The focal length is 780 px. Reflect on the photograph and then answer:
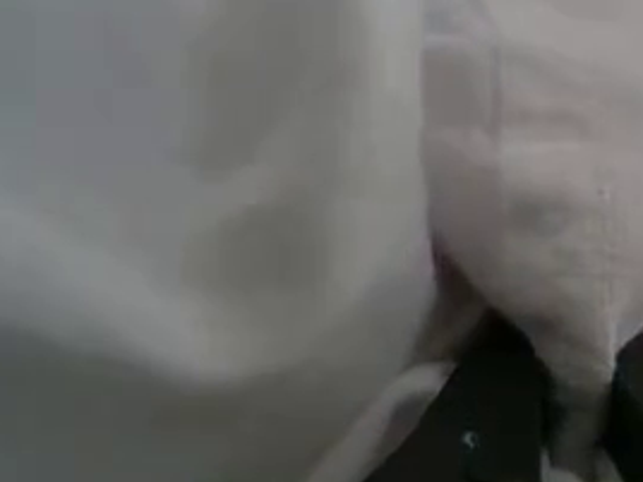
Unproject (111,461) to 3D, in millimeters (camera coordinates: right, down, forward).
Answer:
(-24, 26, 103)

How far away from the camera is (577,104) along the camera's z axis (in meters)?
0.100

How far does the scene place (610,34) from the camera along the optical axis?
0.105 m

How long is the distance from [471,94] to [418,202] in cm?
1.7

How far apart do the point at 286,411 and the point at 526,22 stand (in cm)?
6.1

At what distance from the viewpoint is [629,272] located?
9.0cm

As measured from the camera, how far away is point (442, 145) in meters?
0.100

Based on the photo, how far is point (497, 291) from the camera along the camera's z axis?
95 millimetres

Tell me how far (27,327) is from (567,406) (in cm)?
6.3

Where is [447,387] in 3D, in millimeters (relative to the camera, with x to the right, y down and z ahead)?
(13, 15, 80)

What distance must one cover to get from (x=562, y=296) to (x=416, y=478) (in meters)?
0.036

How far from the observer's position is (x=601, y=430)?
3.28 inches

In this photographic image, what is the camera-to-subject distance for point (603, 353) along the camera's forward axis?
85 millimetres

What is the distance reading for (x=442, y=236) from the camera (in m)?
0.098

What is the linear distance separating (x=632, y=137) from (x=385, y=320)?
0.136ft

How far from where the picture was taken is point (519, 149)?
0.097 meters

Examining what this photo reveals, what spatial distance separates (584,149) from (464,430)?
45mm

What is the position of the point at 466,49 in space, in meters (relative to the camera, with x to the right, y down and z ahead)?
(0.019, -0.026, 0.102)
